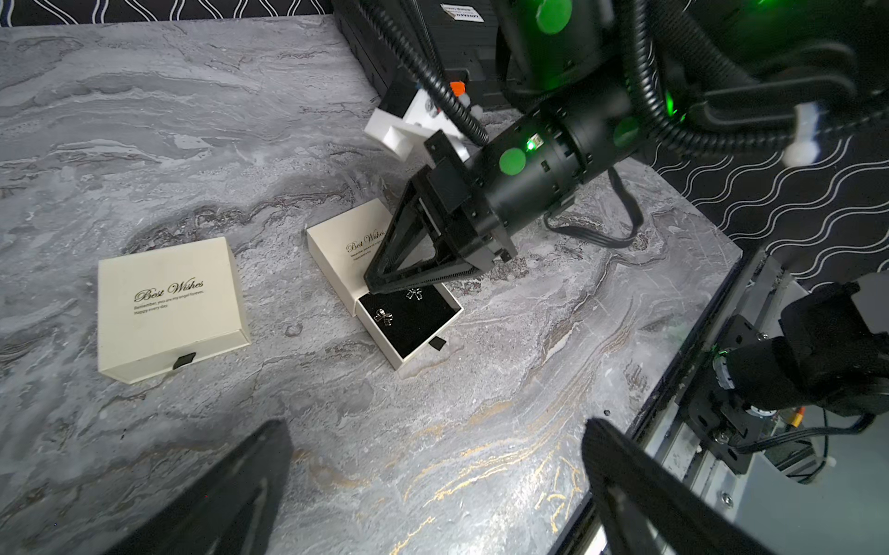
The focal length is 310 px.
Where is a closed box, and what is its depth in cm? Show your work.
Pixel: (165, 308)
Edge pixels: (153, 250), (176, 364)
Size in pixels = sqrt((176 - 153)^2 + (364 - 250)^2) = 116 px
Real size ≈ 8.3 cm
Distance from the camera = focal length * real size / size in pixels = 310 * 8.3 / 116 = 22.2 cm
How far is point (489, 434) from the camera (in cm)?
26.9
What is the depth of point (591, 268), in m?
0.40
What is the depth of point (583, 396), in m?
0.31
